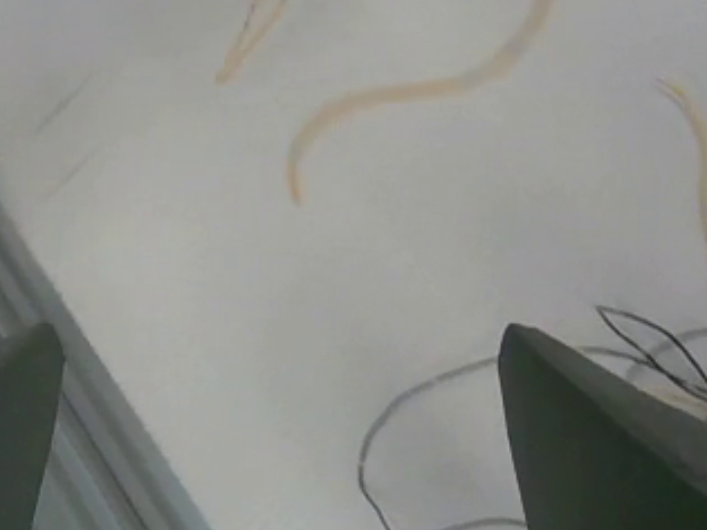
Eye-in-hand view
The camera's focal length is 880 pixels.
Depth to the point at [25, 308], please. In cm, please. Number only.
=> 47.9
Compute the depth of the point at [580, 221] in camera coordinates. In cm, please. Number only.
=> 39.7
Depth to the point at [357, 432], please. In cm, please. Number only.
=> 40.4
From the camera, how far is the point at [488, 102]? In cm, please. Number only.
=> 42.1
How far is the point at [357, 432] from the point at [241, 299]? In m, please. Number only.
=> 0.089
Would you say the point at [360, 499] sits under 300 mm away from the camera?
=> no
